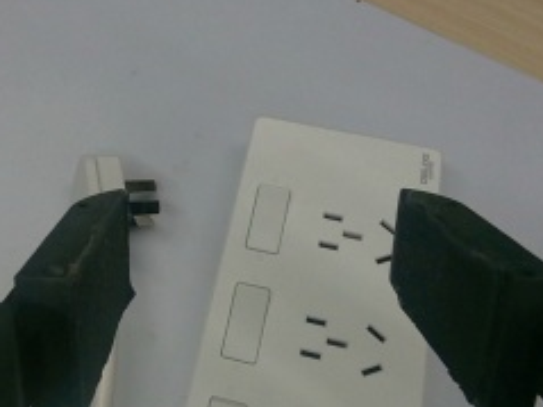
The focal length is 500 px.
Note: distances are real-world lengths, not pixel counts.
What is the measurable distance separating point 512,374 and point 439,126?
197mm

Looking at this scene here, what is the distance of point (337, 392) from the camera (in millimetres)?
187

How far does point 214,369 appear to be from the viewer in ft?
0.612

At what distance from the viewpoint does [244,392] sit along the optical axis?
0.605 feet

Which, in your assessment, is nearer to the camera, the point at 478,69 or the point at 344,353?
the point at 344,353

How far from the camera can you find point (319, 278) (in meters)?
0.201

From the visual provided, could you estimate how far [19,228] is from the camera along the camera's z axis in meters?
0.228

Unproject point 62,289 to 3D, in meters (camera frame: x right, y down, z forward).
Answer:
(-0.029, 0.012, 0.066)

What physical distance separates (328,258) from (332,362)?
0.040 meters

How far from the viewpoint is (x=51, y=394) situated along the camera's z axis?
0.069 m

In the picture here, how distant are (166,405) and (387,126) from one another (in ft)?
0.550

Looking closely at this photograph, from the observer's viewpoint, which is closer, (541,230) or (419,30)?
(541,230)

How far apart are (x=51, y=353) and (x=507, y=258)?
0.225 feet

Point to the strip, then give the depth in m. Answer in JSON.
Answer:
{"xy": [328, 308], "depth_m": 0.197}

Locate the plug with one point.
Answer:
[119, 183]

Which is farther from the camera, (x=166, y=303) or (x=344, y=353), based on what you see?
(x=166, y=303)

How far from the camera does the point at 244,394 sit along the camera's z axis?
18.4 cm

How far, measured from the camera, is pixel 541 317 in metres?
0.074

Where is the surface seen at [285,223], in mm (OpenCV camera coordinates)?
(5, 8, 208)
